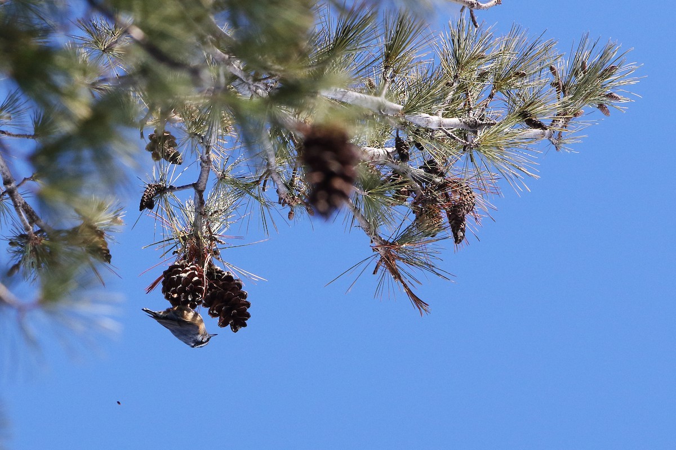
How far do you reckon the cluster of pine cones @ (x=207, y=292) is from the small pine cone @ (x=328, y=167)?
0.56 m
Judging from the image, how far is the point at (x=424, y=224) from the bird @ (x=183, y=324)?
0.38 m
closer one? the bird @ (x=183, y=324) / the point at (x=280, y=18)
the point at (x=280, y=18)
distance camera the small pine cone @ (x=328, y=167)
0.83 m
